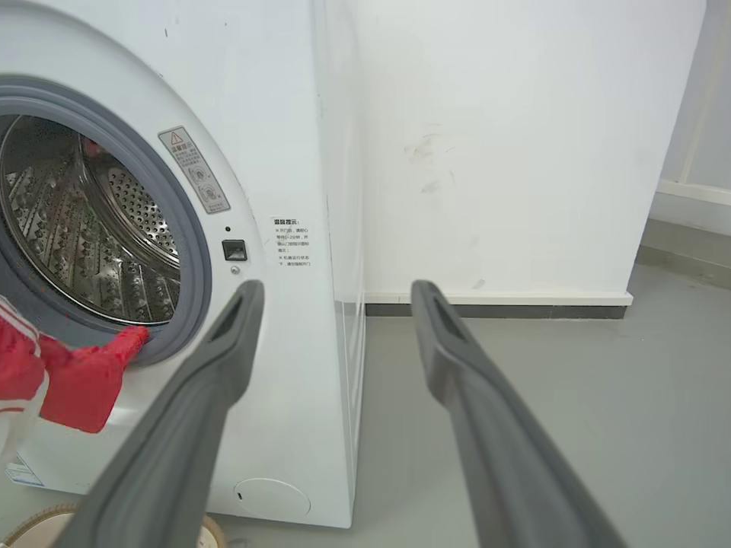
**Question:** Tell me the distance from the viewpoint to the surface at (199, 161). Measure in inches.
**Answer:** 12.7 inches

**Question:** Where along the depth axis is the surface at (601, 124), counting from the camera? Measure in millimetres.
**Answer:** 824 millimetres

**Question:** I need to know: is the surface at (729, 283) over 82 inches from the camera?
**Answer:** no

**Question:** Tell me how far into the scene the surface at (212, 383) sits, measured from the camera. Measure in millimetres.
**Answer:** 75 millimetres

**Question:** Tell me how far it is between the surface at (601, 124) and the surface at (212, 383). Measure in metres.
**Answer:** 0.977 metres

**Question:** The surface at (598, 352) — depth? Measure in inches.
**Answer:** 37.0 inches

